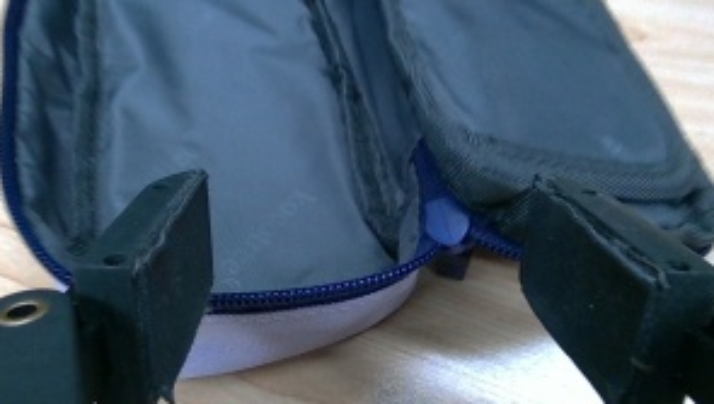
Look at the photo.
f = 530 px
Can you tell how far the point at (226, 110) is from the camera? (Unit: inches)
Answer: approximately 7.4 inches
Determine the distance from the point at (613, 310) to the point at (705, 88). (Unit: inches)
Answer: approximately 6.3 inches
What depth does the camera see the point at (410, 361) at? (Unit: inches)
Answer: approximately 5.7 inches
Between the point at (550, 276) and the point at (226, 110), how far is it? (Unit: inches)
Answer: approximately 5.2 inches
